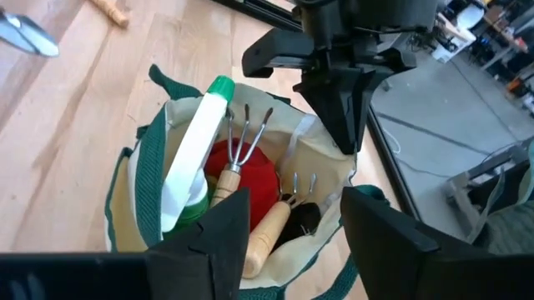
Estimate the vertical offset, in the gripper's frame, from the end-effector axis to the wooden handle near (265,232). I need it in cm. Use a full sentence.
The gripper's vertical error to the wooden handle near (265,232), expressed in its own frame, is 7.4 cm down.
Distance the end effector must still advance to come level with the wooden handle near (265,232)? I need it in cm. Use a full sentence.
The approach-axis offset between the TCP and the wooden handle near (265,232) is 7.3 cm.
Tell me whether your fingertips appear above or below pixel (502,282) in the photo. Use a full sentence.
The fingertips appear above pixel (502,282) in the photo.
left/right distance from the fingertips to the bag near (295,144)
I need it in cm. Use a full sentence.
The arm's lateral step to align the jaws with the bag near (295,144) is 1.7 cm to the right.
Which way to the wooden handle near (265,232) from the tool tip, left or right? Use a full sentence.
The wooden handle near (265,232) is positioned to the gripper's left.
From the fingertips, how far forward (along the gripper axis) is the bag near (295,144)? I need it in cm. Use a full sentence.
The approach-axis offset between the TCP and the bag near (295,144) is 15.3 cm.
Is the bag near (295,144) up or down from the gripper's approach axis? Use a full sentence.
For pointing at the bag near (295,144), the required vertical shift in the tool frame is down.
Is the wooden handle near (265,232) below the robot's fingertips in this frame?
Yes.
